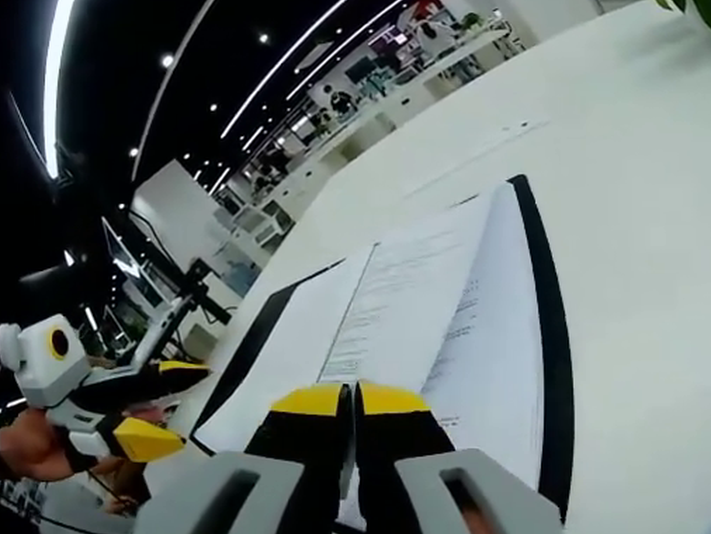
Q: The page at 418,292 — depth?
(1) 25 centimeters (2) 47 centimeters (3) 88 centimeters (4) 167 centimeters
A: 1
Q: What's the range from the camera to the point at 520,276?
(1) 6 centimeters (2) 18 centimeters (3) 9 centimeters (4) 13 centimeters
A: 2
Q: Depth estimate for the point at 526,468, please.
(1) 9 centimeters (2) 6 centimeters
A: 1
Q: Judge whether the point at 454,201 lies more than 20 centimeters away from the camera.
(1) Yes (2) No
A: 1
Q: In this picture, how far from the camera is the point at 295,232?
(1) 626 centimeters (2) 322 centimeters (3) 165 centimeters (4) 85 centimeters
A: 4
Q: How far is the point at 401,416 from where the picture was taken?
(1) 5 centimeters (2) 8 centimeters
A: 2
